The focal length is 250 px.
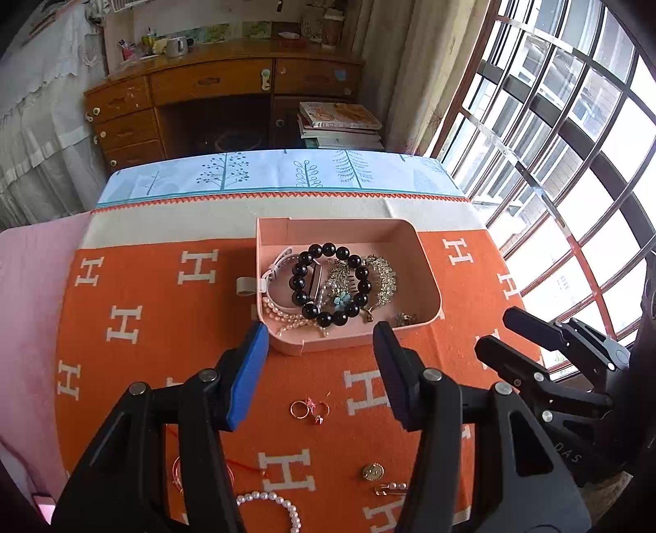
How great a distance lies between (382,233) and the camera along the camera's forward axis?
298 mm

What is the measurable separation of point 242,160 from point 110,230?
0.238m

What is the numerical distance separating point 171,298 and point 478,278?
0.391m

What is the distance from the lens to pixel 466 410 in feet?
0.204

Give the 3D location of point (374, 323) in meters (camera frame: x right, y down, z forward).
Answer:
(0.054, 0.069, 0.251)

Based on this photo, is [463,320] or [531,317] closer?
[531,317]

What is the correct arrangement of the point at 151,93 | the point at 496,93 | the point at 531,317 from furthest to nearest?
the point at 151,93
the point at 496,93
the point at 531,317

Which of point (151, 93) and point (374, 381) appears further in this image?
point (151, 93)

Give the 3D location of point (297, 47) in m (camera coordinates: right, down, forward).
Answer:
(-0.102, -0.889, 0.790)

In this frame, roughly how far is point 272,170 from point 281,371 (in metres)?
0.290

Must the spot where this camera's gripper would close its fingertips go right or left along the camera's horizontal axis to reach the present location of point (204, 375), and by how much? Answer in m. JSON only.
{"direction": "left", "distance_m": 0.040}

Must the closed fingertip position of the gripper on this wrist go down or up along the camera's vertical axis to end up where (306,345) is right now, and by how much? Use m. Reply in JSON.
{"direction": "down", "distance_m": 0.038}

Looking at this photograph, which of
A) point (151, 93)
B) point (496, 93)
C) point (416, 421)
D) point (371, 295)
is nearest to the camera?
point (416, 421)

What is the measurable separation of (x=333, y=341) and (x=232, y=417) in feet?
0.472

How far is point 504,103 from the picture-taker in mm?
495

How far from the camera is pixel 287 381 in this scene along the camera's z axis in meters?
0.210

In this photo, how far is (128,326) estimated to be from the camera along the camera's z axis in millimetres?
207

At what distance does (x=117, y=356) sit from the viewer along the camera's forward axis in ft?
0.608

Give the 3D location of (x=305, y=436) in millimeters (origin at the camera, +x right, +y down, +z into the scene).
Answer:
(-14, 160, 183)

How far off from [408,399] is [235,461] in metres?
0.193

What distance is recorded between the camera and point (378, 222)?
27.9 centimetres

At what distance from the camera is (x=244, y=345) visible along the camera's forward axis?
0.096 metres

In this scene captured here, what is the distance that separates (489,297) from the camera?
0.292 m

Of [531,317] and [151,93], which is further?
[151,93]

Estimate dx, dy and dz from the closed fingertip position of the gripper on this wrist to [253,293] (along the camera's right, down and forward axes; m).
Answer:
(-0.064, 0.000, 0.099)

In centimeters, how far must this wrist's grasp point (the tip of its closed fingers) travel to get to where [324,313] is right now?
9.8

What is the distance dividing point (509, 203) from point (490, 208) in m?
0.088
